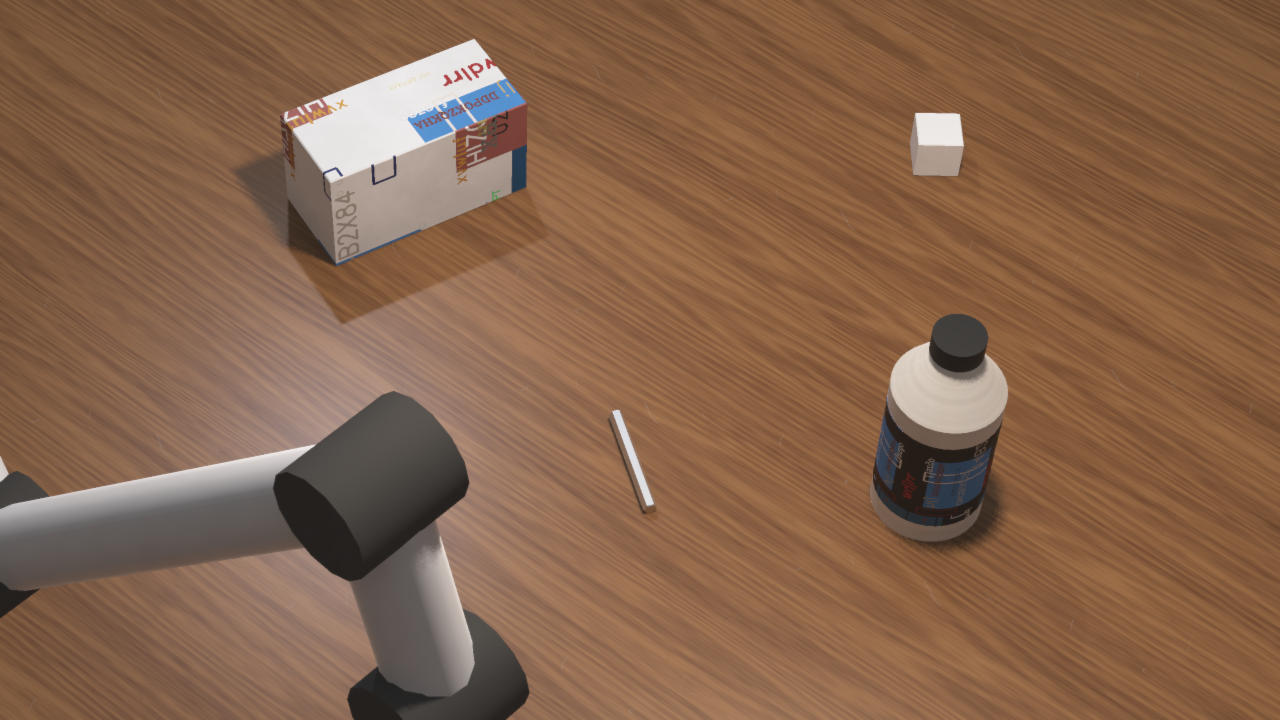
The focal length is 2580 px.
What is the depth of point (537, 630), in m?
1.410
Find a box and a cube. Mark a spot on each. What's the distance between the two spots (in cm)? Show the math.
Box: at (405, 151), depth ≈ 153.3 cm
Cube: at (936, 144), depth ≈ 162.0 cm
Difference across the image ≈ 32.6 cm
Depth difference = 162.0 − 153.3 = 8.7 cm
Total distance = √(difference across the image² + depth difference²) = √(32.6² + 8.7²) = 33.7 cm
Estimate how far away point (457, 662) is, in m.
1.124
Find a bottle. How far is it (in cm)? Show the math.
Location: (939, 433)
Edges: (883, 415), (997, 438)
Span in pixels = √((997 − 883)² + (438 − 415)²) = 116 px
True span ≈ 6.3 cm
Distance = focal length × true span / span in pixels = 2580 × 6.3 / 116 = 140.1 cm
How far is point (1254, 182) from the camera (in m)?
1.650
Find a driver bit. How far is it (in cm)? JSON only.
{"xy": [632, 461], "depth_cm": 147.8}
